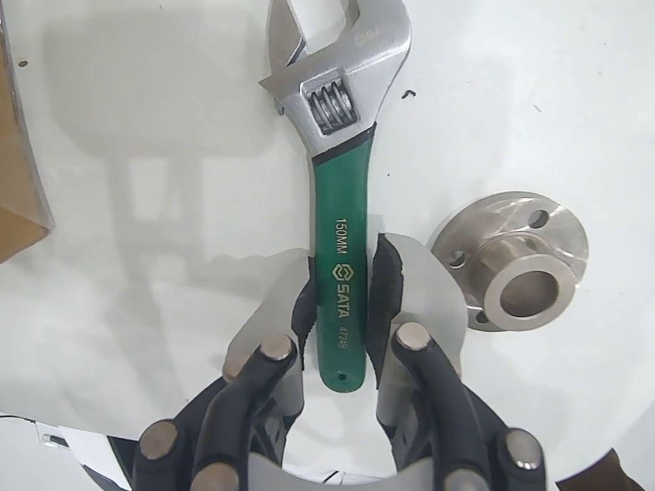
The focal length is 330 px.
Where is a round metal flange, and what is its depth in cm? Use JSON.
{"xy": [513, 256], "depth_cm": 10.3}
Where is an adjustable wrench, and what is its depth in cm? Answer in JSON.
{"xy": [337, 187], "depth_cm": 10.8}
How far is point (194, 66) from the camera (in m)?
0.100
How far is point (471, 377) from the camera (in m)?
0.156
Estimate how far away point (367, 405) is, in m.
0.168
